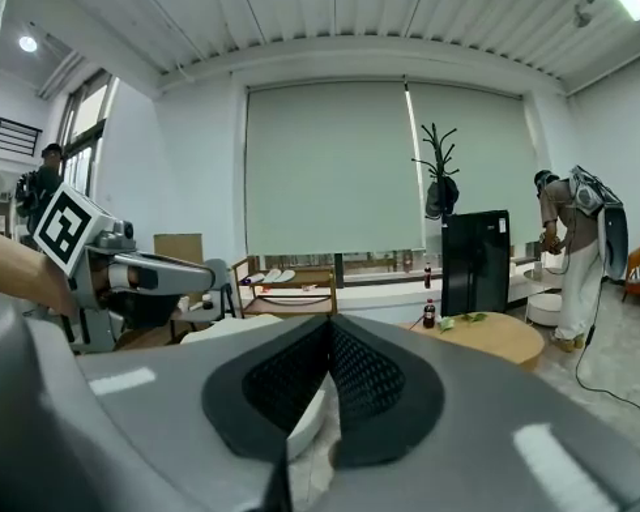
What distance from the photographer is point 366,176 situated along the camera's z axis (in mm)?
1712

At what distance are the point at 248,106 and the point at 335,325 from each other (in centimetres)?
241.2

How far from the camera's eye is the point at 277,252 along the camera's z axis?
192.3 centimetres

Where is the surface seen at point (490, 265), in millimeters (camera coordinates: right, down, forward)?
(1230, 126, 1175)

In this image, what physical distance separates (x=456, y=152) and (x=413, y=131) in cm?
51.0

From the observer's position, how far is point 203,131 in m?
1.604

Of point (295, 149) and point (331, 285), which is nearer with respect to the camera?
point (331, 285)

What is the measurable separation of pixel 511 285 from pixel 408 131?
1.794 metres

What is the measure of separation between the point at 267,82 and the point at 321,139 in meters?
0.958

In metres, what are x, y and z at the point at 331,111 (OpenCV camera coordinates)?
(0.098, -1.424, 1.630)

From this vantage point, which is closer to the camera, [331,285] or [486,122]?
[331,285]

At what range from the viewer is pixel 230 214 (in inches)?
67.03

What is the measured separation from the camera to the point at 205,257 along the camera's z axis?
1.805 meters

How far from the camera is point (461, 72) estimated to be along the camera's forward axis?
4.112 feet

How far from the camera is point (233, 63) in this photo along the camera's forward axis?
4.363 feet

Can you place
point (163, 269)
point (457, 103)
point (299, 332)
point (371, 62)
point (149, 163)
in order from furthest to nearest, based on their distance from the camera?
point (149, 163) → point (457, 103) → point (371, 62) → point (163, 269) → point (299, 332)

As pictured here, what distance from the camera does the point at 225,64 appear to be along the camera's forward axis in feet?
4.389

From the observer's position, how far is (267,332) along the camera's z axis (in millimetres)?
88

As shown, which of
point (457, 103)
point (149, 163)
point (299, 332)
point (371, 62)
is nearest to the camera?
point (299, 332)

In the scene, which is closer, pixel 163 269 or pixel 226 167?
pixel 163 269

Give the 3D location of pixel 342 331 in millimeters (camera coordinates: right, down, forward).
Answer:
(11, 37, 97)

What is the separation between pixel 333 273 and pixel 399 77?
2121 millimetres

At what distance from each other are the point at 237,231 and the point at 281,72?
1.714m
